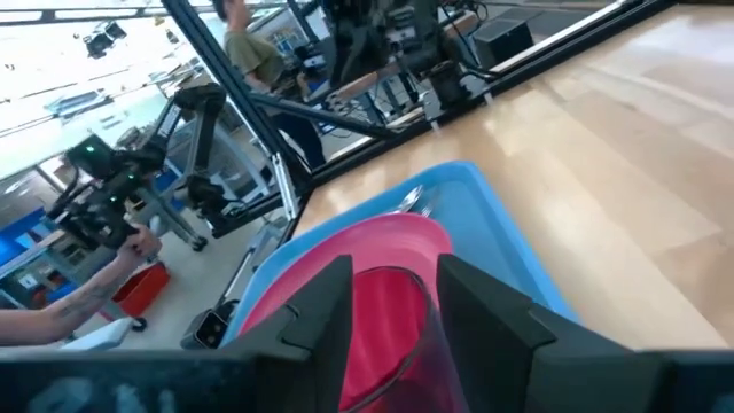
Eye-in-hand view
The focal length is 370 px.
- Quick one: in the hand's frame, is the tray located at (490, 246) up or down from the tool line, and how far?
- down 10.8 cm
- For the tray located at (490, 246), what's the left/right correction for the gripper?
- right 11.1 cm
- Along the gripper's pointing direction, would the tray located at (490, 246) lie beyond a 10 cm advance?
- yes
